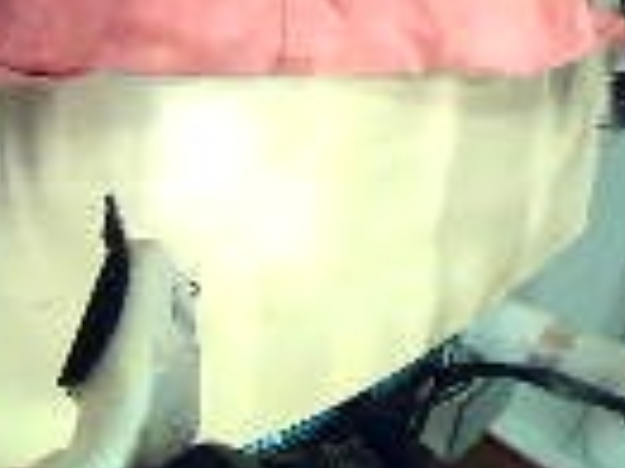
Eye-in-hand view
<question>what depth is the surface at column 412, row 97 at
(in cm)</question>
<answer>25.5</answer>
<question>Which lies at the greater depth: the surface at column 93, row 207 or the surface at column 608, row 293?</question>
<answer>surface at column 608, row 293</answer>
<question>how much further back is the surface at column 388, row 126 compared to the surface at column 178, row 245
(in cm)</question>
<answer>4.8</answer>
<question>Where along the depth axis is the surface at column 393, row 112, counting from the camera (cm)?</question>
<answer>25.1</answer>
<question>Range to the surface at column 417, row 351 (cm)?</question>
<answer>40.4</answer>
<question>Quick check: how far is the surface at column 608, row 293 from the surface at column 412, row 97 (cm)?</question>
<answer>124.8</answer>
